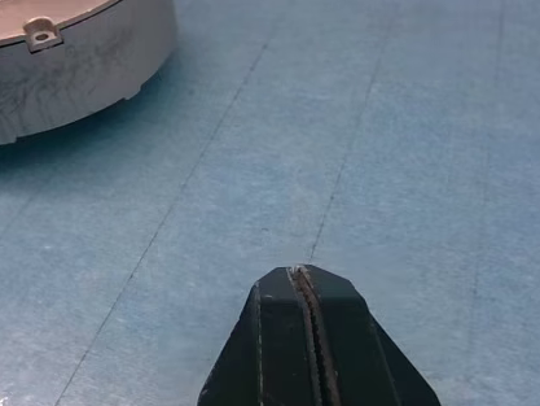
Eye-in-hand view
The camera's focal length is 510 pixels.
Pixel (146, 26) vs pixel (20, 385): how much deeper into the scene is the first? 3.9 centimeters
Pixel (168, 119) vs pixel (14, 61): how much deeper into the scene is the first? 3.4 centimeters
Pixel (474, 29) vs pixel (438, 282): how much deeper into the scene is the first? 6.9 centimeters
